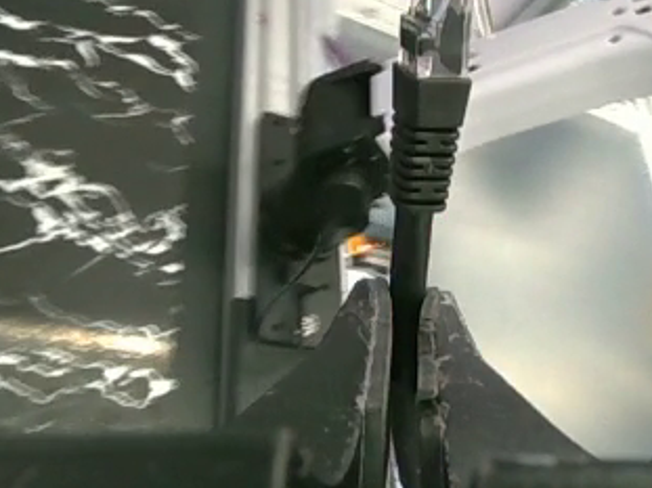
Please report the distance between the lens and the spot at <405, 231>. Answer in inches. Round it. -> 5 in
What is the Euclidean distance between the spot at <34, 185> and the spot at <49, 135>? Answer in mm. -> 43 mm
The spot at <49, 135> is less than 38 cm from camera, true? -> No
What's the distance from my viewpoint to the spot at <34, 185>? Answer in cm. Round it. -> 55 cm
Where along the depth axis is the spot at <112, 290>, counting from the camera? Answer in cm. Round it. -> 55 cm
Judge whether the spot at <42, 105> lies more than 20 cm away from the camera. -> Yes
